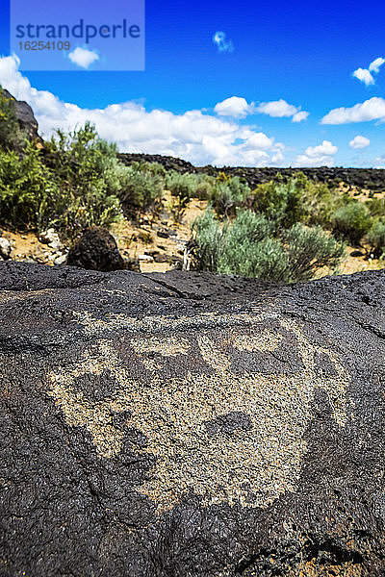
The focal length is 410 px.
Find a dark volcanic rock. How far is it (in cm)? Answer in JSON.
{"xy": [96, 251], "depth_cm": 295.5}
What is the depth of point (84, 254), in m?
2.962
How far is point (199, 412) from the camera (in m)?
1.223
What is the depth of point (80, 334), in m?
1.349
